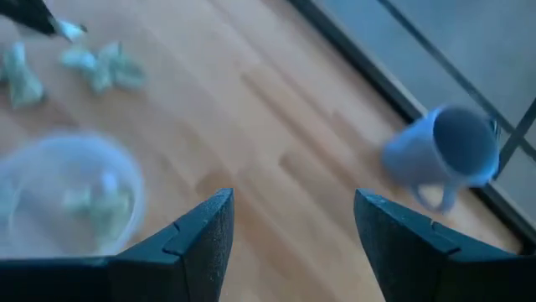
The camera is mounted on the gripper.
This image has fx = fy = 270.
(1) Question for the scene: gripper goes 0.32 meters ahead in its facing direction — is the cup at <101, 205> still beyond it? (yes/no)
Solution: No.
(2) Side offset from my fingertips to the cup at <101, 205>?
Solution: From here, 18.5 centimeters to the left.
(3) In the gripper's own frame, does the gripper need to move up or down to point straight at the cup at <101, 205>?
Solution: It's down.
